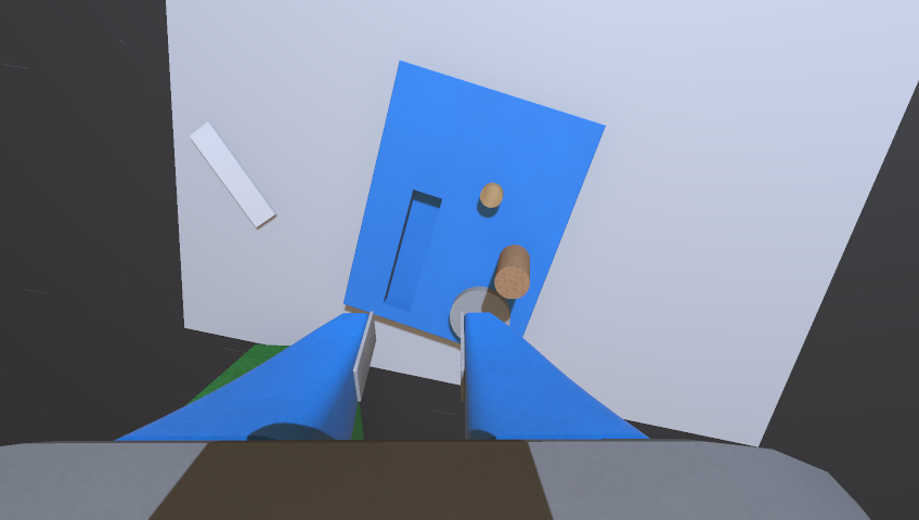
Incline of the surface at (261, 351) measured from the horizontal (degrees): 90
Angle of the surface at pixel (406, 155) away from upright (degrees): 90
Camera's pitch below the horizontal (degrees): 70
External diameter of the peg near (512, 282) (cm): 2
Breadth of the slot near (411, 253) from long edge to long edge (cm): 2
